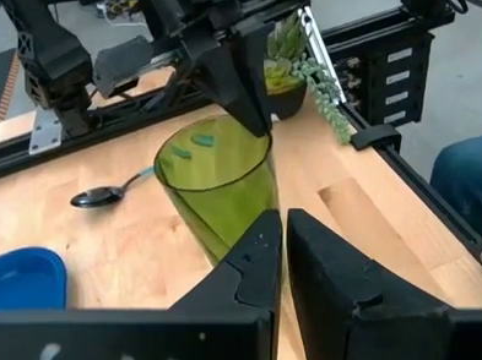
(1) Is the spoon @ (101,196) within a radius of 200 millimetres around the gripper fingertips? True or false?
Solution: False.
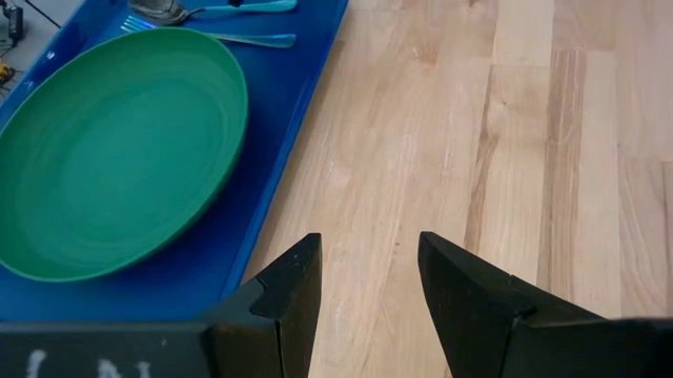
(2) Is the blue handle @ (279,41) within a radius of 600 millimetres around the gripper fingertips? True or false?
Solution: True.
